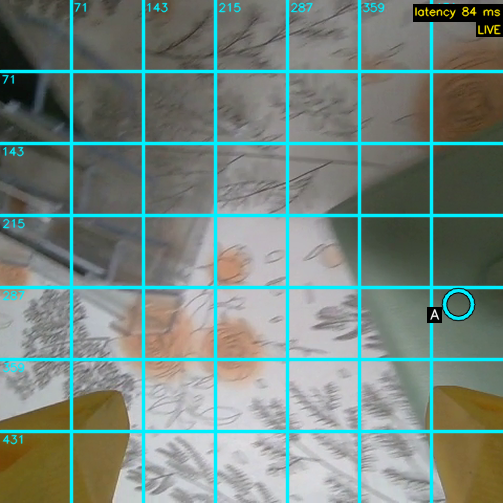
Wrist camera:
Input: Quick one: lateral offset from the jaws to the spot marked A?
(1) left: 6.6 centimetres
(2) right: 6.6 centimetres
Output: 2
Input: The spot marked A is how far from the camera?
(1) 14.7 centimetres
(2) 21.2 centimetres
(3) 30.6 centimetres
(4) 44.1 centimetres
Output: 1
